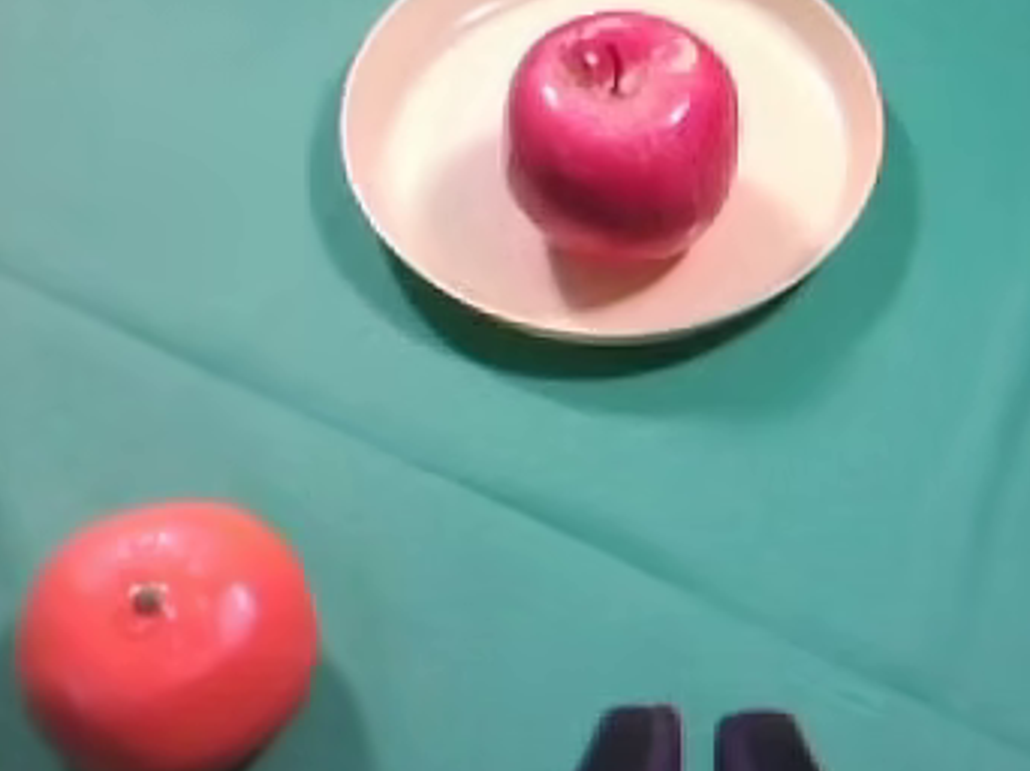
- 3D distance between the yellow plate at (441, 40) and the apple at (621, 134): 12.9 cm
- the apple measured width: 7.0 cm
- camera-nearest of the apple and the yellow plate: the apple
